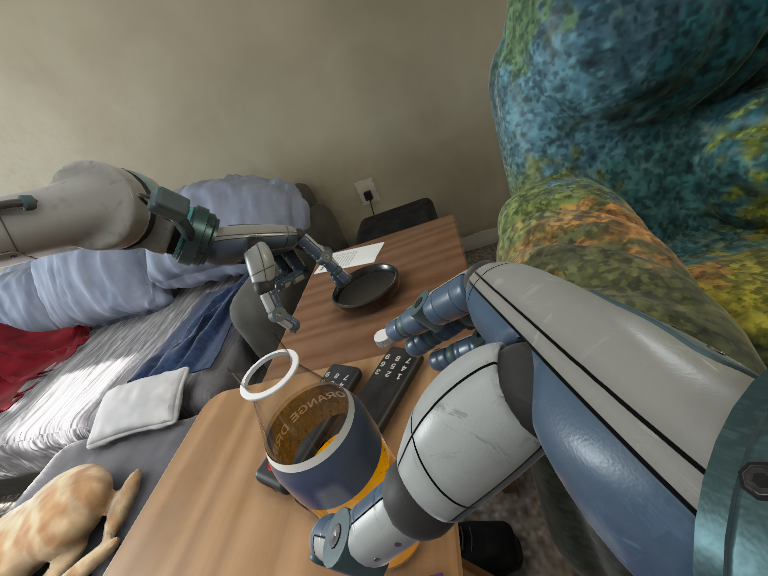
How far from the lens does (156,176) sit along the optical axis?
175.4 centimetres

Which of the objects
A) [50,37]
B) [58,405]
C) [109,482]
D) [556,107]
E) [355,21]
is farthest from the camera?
[50,37]

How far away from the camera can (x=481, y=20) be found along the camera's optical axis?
131.8cm

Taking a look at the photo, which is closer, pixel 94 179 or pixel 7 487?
pixel 94 179

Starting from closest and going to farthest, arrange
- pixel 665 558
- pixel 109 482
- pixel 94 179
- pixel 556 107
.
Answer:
pixel 665 558 → pixel 94 179 → pixel 556 107 → pixel 109 482

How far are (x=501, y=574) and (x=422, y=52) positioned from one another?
170.9cm

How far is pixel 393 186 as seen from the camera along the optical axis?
5.585 ft

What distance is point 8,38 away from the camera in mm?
1456

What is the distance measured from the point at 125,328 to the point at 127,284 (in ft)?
0.720

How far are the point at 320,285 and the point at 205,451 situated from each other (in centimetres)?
54.7

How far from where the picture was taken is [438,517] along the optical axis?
86mm

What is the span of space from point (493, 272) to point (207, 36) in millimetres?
1826

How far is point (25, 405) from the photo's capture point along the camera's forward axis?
4.210ft

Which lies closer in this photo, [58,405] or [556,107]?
[556,107]

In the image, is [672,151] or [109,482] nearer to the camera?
[672,151]

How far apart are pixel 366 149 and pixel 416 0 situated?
0.580 meters

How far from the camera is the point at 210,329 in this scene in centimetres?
115.1

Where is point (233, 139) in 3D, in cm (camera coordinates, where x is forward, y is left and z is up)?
(162.7, 72.1, 71.1)

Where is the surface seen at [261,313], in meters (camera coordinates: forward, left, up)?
(1.023, 0.369, -0.077)

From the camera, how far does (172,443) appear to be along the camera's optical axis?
0.814m

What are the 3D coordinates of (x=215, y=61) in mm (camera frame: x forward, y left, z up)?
(1453, 721, 969)

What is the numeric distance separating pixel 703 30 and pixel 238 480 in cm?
80.6

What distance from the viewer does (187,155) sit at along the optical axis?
66.28 inches
